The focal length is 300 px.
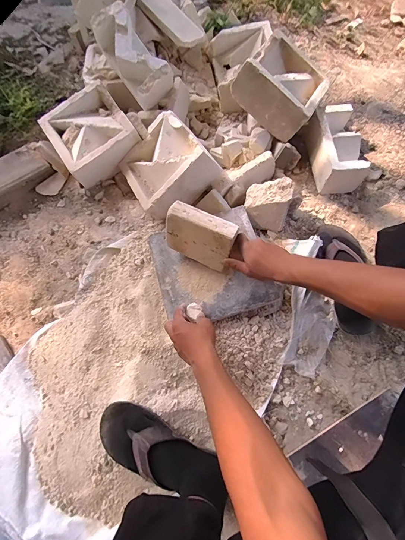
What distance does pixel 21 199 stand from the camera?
842 millimetres

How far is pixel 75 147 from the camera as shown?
2.616ft

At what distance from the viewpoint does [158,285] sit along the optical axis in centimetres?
67.1

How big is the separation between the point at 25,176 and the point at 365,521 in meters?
0.987

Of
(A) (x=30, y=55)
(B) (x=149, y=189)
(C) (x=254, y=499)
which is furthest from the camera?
(A) (x=30, y=55)

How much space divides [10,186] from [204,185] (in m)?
0.529

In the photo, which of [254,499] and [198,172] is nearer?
[254,499]

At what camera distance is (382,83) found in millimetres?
906

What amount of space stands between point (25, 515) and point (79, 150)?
2.666 ft

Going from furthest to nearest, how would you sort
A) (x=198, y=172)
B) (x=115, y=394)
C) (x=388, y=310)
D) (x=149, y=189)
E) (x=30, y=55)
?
(x=30, y=55)
(x=149, y=189)
(x=198, y=172)
(x=115, y=394)
(x=388, y=310)

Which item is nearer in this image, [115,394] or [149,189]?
[115,394]

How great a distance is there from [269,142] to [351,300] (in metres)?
0.572

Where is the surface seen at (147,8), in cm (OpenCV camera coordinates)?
(-15.5, -75.0, 88.5)

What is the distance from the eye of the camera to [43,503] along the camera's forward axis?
571 mm

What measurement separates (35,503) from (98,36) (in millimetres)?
1057

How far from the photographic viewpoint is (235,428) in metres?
0.342

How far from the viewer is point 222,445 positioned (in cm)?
33.4

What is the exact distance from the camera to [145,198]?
746 mm

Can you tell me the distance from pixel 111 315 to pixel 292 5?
119.6 centimetres

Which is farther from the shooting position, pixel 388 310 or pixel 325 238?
pixel 325 238

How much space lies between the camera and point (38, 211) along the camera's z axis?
0.842 metres

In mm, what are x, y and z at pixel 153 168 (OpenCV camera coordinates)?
(-123, -256, 763)

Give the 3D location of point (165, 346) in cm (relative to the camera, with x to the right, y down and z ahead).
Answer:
(-7.6, 16.0, 61.4)
